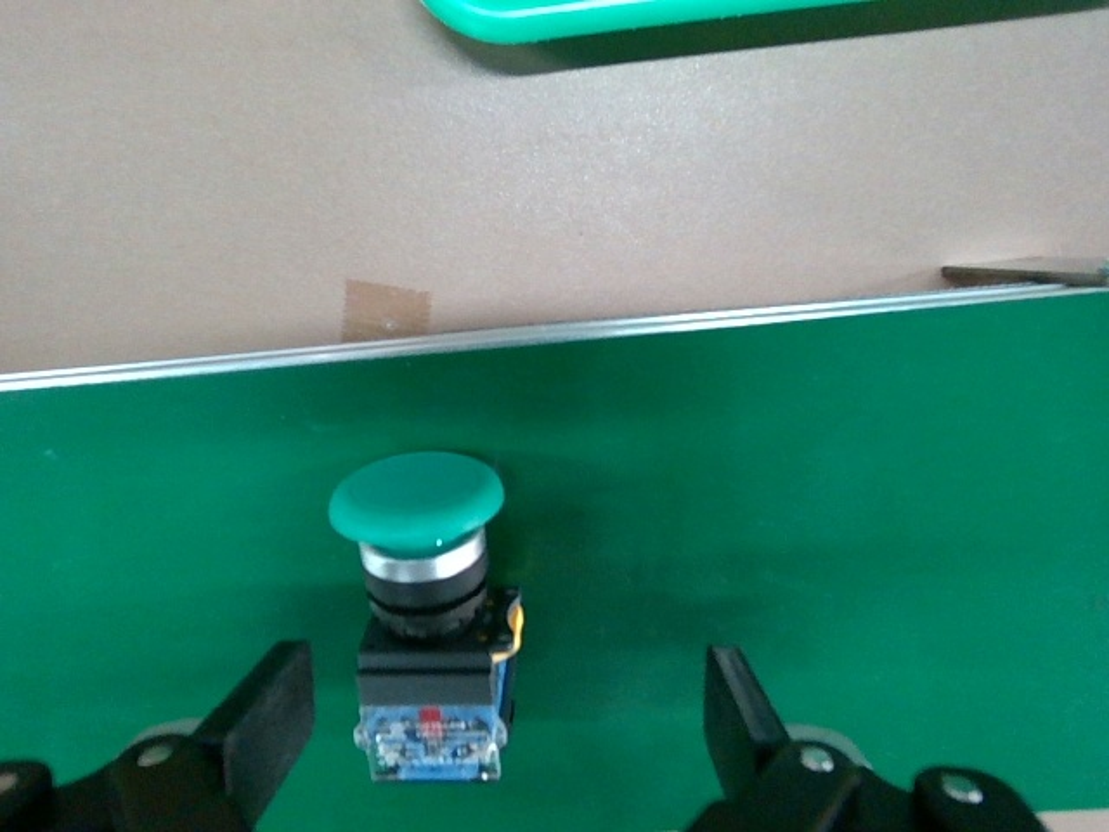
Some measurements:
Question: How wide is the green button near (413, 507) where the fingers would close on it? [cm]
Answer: 3.8 cm.

